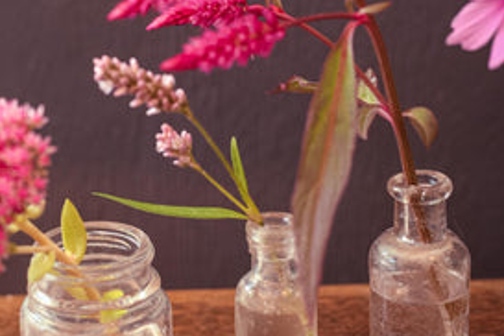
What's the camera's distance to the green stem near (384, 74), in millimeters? 571 millimetres, roughly.
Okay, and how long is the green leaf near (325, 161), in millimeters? It's about 92 millimetres long.
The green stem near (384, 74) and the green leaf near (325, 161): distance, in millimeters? 56 millimetres
